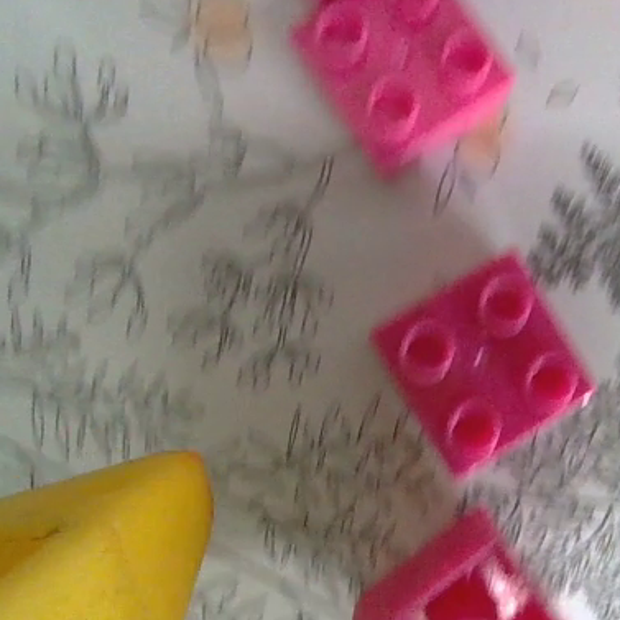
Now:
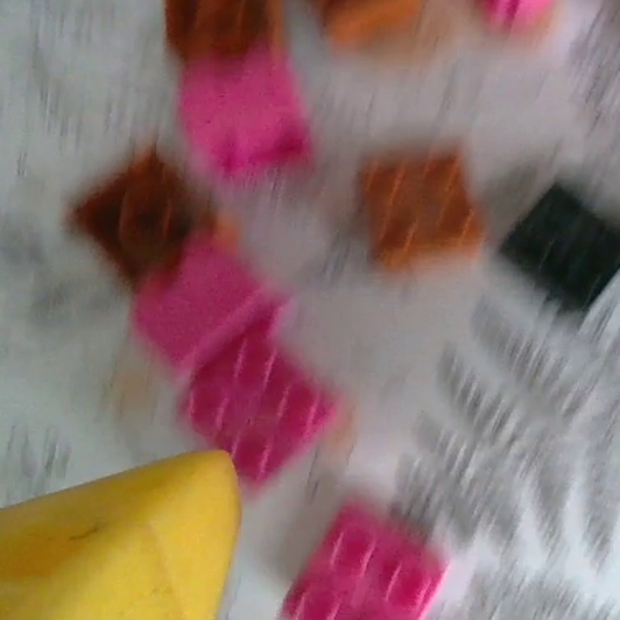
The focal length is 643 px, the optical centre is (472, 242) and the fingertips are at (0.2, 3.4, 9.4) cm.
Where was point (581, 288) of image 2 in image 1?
out of view
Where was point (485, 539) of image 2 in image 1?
out of view
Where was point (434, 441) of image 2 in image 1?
[602, 177]
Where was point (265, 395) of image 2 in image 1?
[419, 43]
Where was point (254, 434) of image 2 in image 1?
[399, 89]
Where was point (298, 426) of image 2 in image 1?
[460, 91]
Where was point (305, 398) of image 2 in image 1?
[471, 60]
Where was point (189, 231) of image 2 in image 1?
out of view
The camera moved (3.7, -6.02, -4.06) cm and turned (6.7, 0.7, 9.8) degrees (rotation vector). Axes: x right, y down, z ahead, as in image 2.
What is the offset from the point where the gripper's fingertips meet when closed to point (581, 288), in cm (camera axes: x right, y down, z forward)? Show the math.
Match in image 1: out of view, so can't triangulate
Estimated depth ≈ 17.8 cm
Right of the camera = (x − centre x) × depth / focal length = (581 − 472) × 17.8 / 643 = 3.0 cm
Down from the camera = (y − centre y) × depth / focal length = (288 − 242) × 17.8 / 643 = 1.3 cm
Offset = (right, down, depth) − fingertips = (3.0, 1.3, 17.8) − (0.2, 3.4, 9.4) = (2.8, -2.1, 8.4) cm
Would the fingertips close on that exact spot? no
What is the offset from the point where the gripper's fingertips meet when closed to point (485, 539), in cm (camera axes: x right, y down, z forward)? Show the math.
Match in image 1: out of view, so can't triangulate
Estimated depth ≈ 18.2 cm
Right of the camera = (x − centre x) × depth / focal length = (485 − 472) × 18.2 / 643 = 0.4 cm
Down from the camera = (y − centre y) × depth / focal length = (539 − 242) × 18.2 / 643 = 8.4 cm
Offset = (right, down, depth) − fingertips = (0.4, 8.4, 18.2) − (0.2, 3.4, 9.4) = (0.2, 5.0, 8.8) cm
Would the fingertips close on that exact spot? no
